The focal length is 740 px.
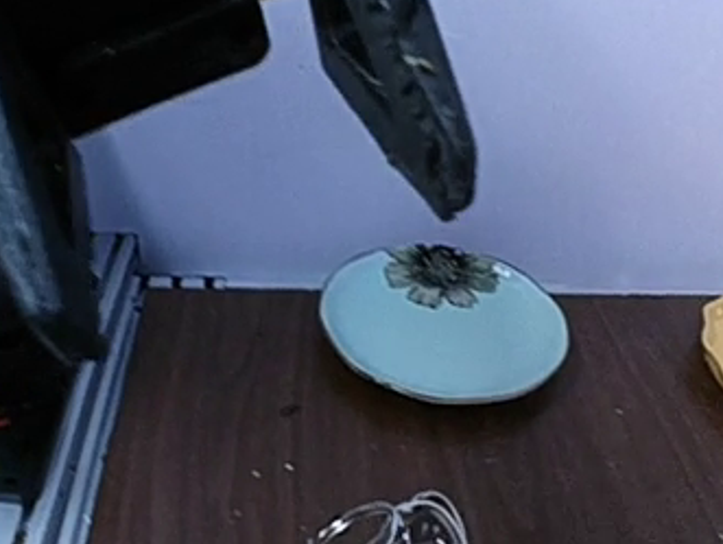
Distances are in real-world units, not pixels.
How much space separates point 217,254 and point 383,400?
0.793 feet

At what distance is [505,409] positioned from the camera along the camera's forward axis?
20.96 inches

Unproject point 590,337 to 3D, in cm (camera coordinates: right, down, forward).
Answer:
(19.5, 5.6, 61.0)

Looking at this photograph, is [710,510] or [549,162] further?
[549,162]

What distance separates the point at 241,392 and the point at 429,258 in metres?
0.22

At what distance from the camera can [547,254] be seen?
0.71 meters

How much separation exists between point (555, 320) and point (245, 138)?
11.92 inches

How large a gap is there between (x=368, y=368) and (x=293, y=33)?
10.80 inches

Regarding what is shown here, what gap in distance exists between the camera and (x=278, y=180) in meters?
0.65

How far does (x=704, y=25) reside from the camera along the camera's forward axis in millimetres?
600

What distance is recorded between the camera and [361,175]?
0.66 meters

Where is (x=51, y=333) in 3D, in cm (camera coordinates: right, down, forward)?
(-4.0, 0.8, 9.0)

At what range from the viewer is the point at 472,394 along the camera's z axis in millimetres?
520

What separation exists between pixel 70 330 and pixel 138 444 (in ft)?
1.36

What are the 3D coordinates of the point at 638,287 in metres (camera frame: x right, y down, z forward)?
(0.292, 0.016, 0.745)

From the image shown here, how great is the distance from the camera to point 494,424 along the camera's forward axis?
1.702 feet

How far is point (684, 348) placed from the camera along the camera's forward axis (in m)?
0.61

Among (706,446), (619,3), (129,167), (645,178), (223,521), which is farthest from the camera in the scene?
(645,178)

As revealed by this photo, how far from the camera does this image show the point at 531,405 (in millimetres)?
538

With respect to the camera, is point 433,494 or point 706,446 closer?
point 433,494

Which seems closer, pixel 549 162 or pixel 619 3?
pixel 619 3

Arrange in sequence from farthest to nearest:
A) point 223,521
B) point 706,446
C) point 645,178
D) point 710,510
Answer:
1. point 645,178
2. point 706,446
3. point 710,510
4. point 223,521

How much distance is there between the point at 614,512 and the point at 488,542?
0.09 meters
